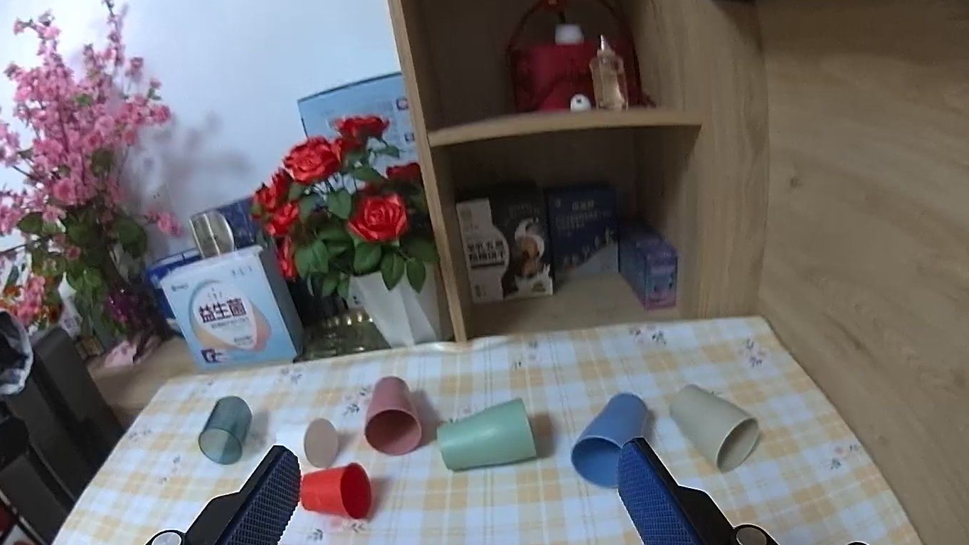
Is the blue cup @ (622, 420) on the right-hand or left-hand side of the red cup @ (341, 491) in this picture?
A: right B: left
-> A: right
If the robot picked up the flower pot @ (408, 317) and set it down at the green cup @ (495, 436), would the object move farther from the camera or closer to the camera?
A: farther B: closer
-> B: closer
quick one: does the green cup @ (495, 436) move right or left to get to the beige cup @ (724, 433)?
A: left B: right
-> B: right
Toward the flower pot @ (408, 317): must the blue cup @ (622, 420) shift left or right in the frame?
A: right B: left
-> B: left
